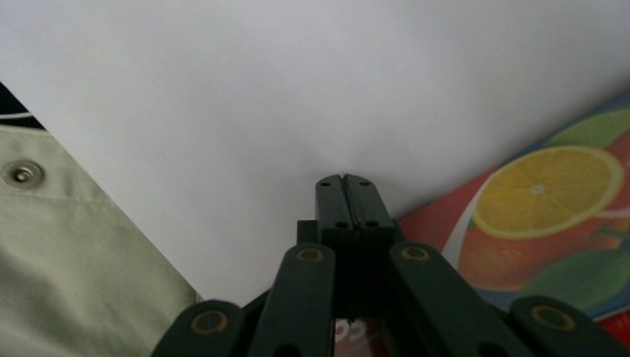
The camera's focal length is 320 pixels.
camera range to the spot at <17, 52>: 0.117 m.
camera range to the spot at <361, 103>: 0.122 m.
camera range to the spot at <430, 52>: 0.114 m.
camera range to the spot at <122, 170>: 0.138 m.
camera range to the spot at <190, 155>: 0.134 m.
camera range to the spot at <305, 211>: 0.140 m.
